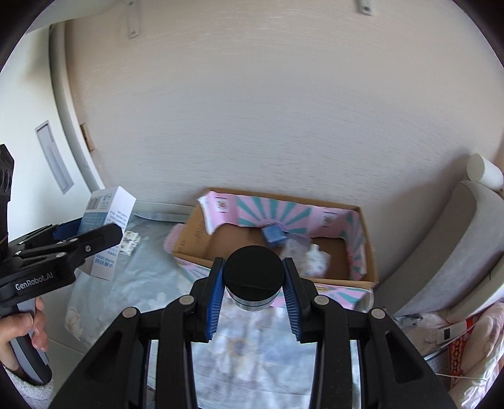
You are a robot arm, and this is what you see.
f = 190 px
Q1. Which object, the black lid at column 253, row 278 or the bed at column 132, row 283, has more distance to the camera? Format: JSON
A1. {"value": "bed"}

Q2. how wide would u say the black lid at column 253, row 278 is
Measure in inches. Format: JSON
A2. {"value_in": 1.4}

